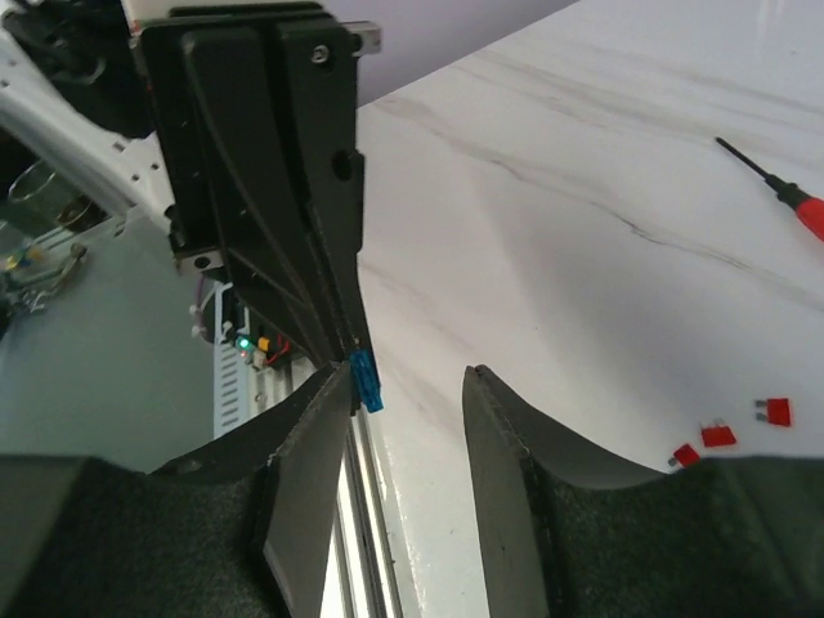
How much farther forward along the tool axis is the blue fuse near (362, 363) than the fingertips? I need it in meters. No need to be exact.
0.01 m.
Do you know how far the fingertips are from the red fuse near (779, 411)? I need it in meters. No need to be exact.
0.31 m.
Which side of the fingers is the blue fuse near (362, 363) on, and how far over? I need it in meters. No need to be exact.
0.01 m to the left.
